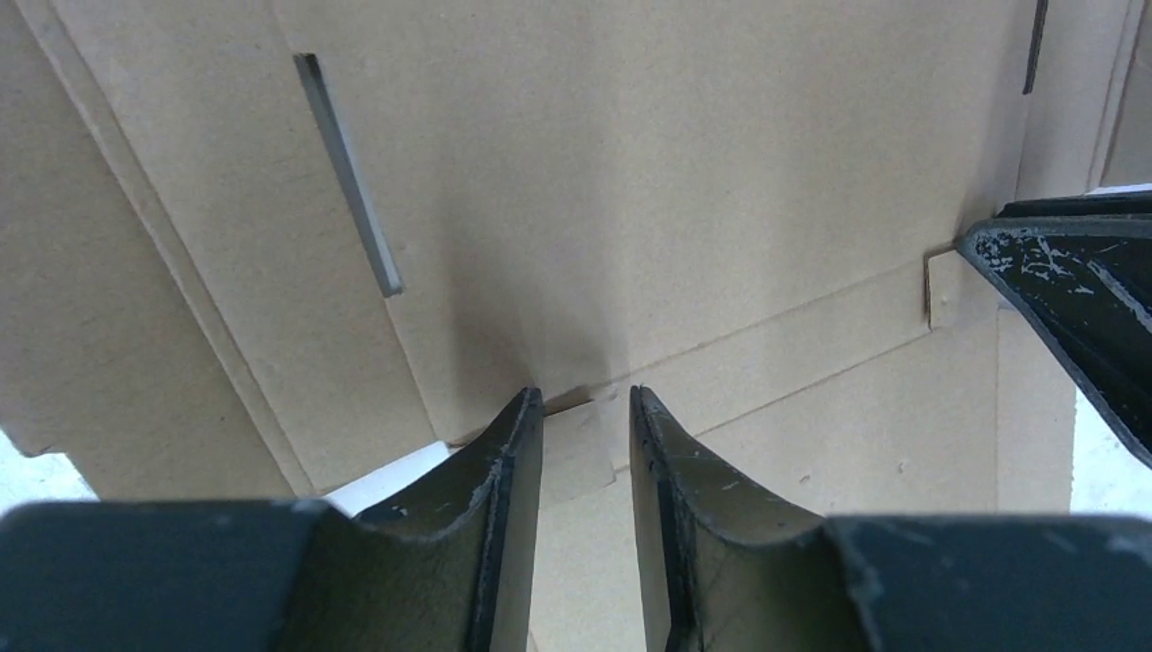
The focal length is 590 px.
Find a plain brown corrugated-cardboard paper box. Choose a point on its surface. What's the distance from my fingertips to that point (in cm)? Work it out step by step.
Where the fingertips would meet: pixel (585, 402), depth ≈ 14.9 cm
Plain brown corrugated-cardboard paper box: pixel (678, 179), depth ≈ 14.5 cm
Forward = object depth − fingertip depth = 14.5 − 14.9 = -0.4 cm
Right of the fingertips ≈ 2.3 cm
Down from the fingertips ≈ -5.5 cm
Total distance = √(forward² + right² + down²) = √((-0.4)² + 2.3² + (-5.5)²) = 6.0 cm
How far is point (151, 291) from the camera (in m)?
0.112
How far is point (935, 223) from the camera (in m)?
0.179
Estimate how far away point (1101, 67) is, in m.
0.181
